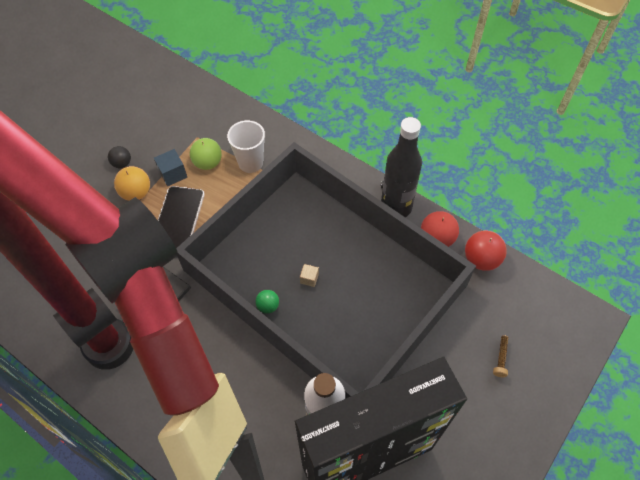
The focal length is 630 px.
camera to the cup @ (247, 139) distance pls

120.9 cm.

What's the camera's distance to the ball @ (267, 301)?

103.9 cm.

depth check: the bolt @ (502, 359) vs the block @ (170, 167), which is farther

The block.

What's the camera's distance to the point at (468, 231)?

115.1 cm.

